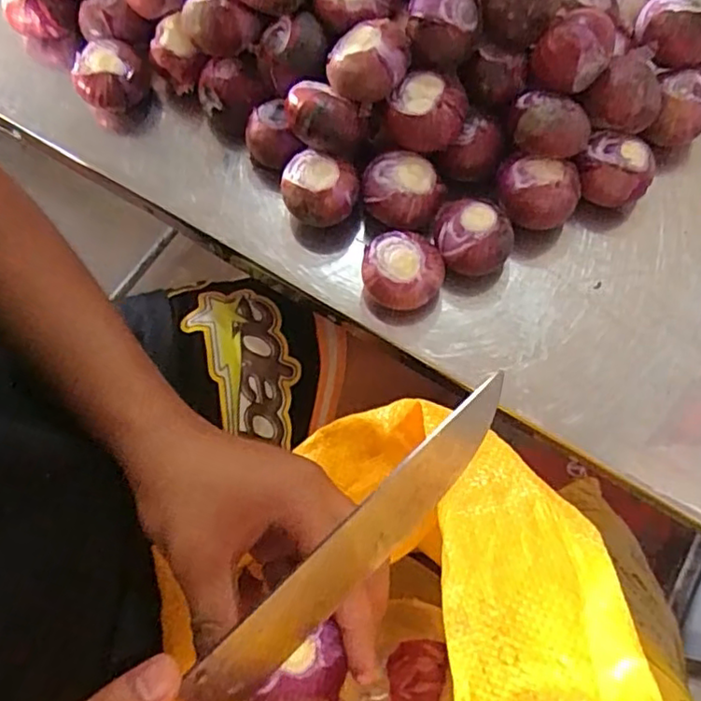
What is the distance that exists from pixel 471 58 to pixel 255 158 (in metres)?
0.166

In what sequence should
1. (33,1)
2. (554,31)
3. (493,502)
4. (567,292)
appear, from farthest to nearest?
(33,1)
(567,292)
(554,31)
(493,502)

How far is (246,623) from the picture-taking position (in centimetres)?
25.4

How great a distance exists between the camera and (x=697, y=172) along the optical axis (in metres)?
0.474

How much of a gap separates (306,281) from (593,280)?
7.80 inches

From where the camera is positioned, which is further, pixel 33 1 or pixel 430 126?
pixel 33 1

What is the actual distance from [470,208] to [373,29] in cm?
12.9

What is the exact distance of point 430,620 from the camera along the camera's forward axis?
44.6 cm

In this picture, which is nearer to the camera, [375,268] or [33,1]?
[375,268]

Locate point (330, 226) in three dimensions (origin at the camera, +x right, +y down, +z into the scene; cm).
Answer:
(-1.4, -8.9, 44.5)

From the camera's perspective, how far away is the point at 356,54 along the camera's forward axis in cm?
39.1

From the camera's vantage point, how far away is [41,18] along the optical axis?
1.613ft

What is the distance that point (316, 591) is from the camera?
0.857 feet

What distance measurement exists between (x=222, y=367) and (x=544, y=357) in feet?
0.779

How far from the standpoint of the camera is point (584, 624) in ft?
0.907

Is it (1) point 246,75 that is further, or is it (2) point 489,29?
(1) point 246,75

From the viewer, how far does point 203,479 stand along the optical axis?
314 millimetres

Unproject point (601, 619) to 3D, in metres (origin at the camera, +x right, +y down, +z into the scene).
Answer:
(0.108, 0.115, 0.275)

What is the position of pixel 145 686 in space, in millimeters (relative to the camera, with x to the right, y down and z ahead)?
(-81, 133, 251)

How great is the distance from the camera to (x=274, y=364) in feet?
1.609

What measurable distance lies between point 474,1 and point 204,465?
327 millimetres

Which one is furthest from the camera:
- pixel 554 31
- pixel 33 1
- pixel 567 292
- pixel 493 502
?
pixel 33 1

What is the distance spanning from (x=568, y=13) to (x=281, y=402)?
1.097ft
